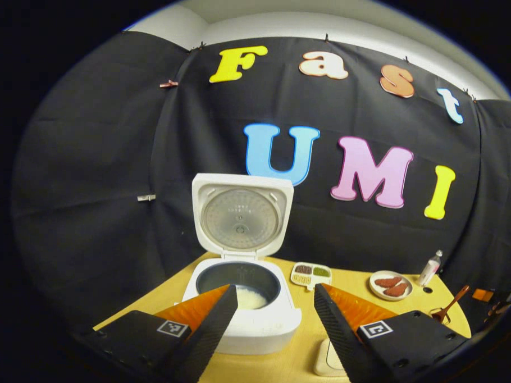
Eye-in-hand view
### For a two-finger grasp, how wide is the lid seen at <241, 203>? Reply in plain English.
Around 236 mm across.

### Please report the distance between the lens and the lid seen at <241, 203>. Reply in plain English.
Approximately 420 mm.

